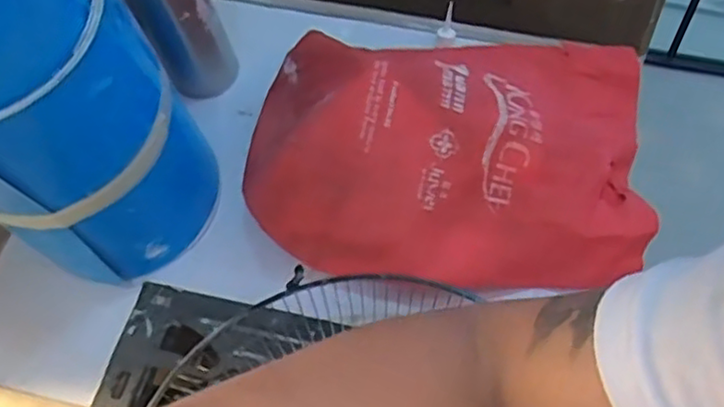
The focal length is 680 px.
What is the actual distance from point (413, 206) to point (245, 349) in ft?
0.690

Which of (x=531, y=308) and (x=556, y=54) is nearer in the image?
(x=531, y=308)

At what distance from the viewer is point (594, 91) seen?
74.0 cm

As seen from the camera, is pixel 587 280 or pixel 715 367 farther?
pixel 587 280

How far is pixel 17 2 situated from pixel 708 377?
1.495 feet

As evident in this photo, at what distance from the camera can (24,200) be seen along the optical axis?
0.555 m

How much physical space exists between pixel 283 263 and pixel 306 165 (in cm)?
12.7

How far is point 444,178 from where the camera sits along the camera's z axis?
636mm

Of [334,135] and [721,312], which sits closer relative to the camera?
[721,312]

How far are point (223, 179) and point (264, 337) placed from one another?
0.619 feet

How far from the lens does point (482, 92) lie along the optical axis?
2.194 ft

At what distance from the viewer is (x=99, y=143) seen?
0.550 m

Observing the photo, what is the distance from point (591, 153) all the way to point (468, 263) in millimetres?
178

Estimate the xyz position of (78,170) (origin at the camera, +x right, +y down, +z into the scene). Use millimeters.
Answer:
(-218, -25, 554)

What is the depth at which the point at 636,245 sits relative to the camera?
0.633 metres

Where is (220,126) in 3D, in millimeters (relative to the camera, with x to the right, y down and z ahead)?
(-155, -84, 777)

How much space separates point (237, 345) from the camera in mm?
659

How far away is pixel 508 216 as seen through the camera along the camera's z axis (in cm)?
63.6

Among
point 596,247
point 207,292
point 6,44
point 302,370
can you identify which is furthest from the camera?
point 207,292

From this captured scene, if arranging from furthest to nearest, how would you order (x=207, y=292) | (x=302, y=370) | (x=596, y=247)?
(x=207, y=292)
(x=596, y=247)
(x=302, y=370)

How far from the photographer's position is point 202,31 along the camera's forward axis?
0.737 metres

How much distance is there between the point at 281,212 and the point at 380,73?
6.19 inches

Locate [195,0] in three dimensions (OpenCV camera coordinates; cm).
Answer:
(-16.4, -20.2, 70.8)
